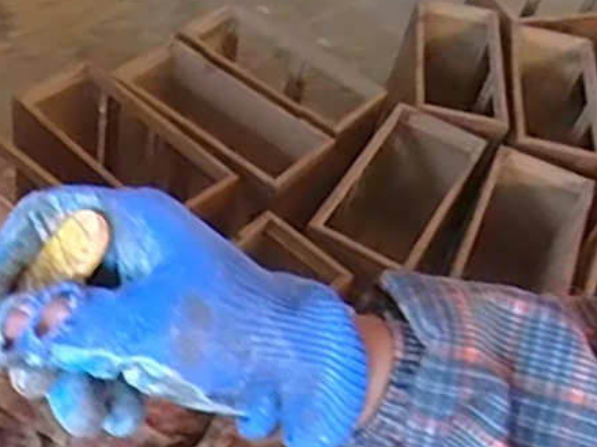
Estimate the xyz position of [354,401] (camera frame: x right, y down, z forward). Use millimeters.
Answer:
(19, 66, 328)

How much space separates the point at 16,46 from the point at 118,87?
0.455 metres

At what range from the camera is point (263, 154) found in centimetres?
117.6

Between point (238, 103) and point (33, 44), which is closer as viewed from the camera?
point (238, 103)

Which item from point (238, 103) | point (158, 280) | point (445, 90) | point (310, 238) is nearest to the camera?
point (158, 280)

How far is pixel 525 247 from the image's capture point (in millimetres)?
1227

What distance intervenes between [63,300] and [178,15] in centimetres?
134.5

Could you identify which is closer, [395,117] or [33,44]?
[395,117]

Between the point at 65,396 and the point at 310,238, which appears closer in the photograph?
the point at 65,396

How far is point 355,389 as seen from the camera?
32.7 centimetres

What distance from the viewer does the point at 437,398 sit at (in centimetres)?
32.5

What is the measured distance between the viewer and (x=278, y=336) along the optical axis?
0.318 meters

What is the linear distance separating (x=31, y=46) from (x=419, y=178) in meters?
0.744

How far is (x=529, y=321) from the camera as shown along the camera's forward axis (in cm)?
35.1

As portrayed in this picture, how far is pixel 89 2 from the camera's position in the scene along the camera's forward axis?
1.550 meters

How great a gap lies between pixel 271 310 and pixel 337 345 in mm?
28

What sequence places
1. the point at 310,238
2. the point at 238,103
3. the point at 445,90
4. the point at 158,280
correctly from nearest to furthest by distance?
1. the point at 158,280
2. the point at 310,238
3. the point at 238,103
4. the point at 445,90

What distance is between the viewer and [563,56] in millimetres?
1346

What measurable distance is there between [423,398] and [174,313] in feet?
0.319

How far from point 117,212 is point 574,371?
0.601ft

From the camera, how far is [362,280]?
982mm

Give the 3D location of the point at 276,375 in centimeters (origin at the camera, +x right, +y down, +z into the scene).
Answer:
(-0.9, 5.5, 31.7)

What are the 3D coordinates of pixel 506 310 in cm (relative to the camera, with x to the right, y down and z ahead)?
(7.9, 3.3, 35.0)
